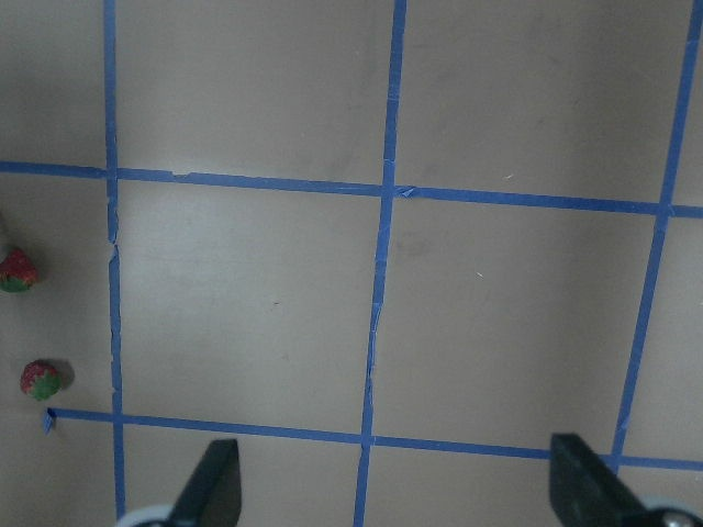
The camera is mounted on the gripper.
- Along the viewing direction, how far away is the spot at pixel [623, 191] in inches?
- The spot at pixel [623, 191] sits about 17.0 inches away.
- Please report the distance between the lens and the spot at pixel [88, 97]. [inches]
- The camera is 17.2 inches from the spot at pixel [88, 97].
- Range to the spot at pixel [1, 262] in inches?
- 17.7 inches.
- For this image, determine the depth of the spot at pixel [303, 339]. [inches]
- It's 18.7 inches away.
